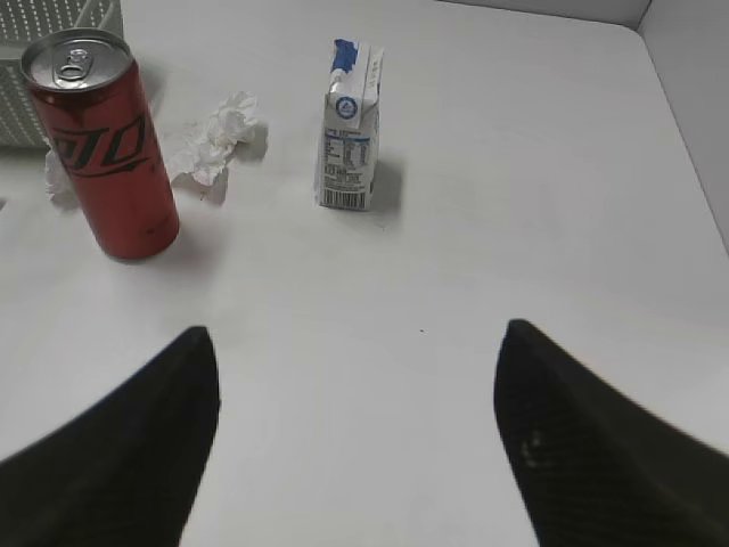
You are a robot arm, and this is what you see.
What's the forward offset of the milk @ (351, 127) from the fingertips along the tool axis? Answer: 10.3 in.
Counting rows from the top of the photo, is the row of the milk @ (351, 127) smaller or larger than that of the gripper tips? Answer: Smaller.
